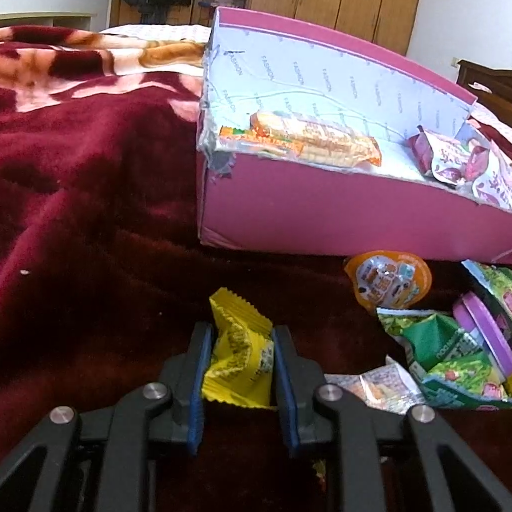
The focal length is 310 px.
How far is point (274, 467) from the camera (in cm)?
8.0
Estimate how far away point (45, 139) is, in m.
0.133
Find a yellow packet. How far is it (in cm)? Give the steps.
Pixel: (238, 355)
Endpoints: (214, 346), (273, 351)
Size in the image = sqrt((273 - 214)^2 + (351 - 346)^2) = 59 px
Actual size: about 2.1 cm
Distance from the camera = focal length * actual size / size in the image = 310 * 2.1 / 59 = 11.0 cm
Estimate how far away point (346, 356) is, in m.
0.121
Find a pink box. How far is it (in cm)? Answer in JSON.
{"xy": [351, 218], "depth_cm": 12.0}
